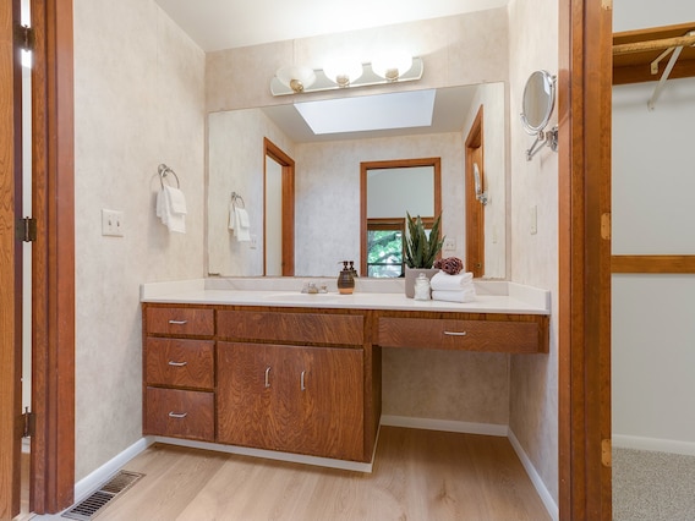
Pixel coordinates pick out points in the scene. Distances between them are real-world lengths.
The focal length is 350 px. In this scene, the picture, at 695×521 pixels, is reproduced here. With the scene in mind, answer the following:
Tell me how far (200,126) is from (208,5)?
0.67 m

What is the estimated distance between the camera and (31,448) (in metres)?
1.23

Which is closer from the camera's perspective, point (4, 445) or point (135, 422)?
point (4, 445)

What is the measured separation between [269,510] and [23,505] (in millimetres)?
925

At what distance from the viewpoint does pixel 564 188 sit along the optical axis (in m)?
1.20

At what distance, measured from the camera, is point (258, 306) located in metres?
1.59

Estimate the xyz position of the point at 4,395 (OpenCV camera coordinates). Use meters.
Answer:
(-1.24, 0.49, 1.19)

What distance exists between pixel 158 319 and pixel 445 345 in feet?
4.53

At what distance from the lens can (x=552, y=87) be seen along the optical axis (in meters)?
1.29

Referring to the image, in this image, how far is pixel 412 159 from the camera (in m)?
2.04

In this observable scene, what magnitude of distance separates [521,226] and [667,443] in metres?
1.26

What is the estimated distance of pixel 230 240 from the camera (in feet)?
7.28

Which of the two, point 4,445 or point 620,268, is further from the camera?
point 620,268

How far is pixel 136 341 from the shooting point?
1.68 m

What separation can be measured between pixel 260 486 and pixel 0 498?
923mm

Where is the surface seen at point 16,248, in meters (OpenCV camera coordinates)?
(-1.21, -0.04, 1.20)

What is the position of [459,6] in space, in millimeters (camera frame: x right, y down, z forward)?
(596, -1361, 1879)

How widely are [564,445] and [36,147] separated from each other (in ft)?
7.08

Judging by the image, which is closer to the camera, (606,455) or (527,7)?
(606,455)

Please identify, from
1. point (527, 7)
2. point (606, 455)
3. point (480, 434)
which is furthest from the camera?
point (480, 434)

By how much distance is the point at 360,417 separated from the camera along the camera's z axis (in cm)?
150

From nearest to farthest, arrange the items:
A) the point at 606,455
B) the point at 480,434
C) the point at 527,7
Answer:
the point at 606,455 → the point at 527,7 → the point at 480,434

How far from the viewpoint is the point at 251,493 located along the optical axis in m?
1.41
